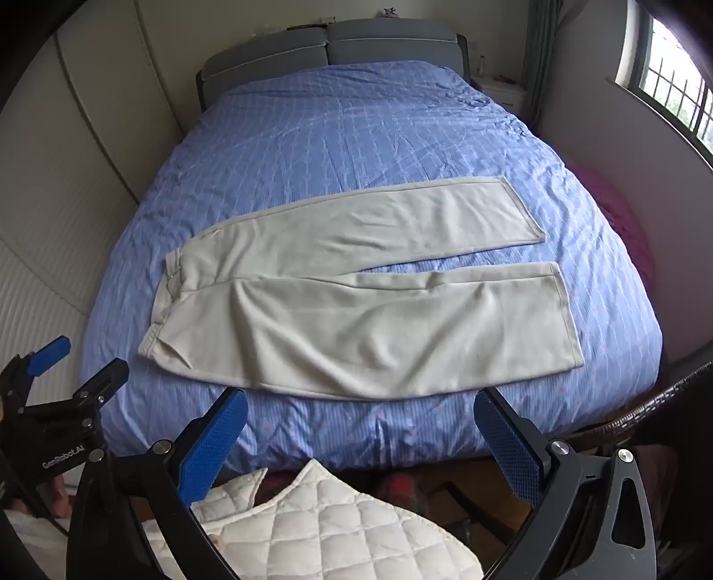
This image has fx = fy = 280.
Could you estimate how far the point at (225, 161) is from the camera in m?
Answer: 0.808
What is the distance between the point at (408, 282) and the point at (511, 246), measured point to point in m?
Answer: 0.270
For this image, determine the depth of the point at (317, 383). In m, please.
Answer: 0.451
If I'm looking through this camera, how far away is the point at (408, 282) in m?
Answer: 0.512
